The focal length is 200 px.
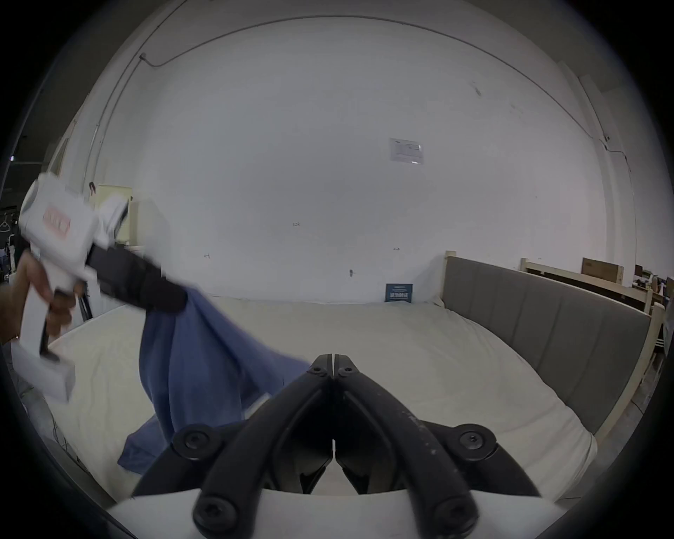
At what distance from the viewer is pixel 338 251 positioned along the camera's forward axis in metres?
1.18

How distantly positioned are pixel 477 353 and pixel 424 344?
201 millimetres

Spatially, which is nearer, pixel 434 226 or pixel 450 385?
pixel 450 385

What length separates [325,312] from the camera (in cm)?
100.2

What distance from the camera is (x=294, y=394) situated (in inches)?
2.73

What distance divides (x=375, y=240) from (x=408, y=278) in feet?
1.04

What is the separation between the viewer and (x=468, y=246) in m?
1.17

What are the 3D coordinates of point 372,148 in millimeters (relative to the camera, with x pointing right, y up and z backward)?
(222, 753, -1081)

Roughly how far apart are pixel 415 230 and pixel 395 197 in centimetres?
24.0

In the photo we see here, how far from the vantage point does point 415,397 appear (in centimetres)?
41.2

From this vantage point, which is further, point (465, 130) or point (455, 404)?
point (465, 130)

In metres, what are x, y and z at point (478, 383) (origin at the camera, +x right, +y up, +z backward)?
(0.395, -0.317, -0.407)

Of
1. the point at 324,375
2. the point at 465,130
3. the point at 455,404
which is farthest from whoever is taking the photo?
the point at 465,130

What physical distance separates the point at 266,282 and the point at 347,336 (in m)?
0.68

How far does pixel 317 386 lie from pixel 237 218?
129.2 centimetres

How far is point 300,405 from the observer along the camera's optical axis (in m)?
0.06

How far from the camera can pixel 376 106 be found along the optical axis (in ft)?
3.36

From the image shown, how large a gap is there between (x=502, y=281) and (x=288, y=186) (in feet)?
3.95

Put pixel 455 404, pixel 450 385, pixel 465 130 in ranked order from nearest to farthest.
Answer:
pixel 455 404, pixel 450 385, pixel 465 130

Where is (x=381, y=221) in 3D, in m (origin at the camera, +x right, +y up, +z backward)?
(0.267, 0.294, -1.155)

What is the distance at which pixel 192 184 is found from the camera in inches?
43.11

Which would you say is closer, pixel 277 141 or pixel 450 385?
pixel 450 385

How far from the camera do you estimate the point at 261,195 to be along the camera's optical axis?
112.1 centimetres
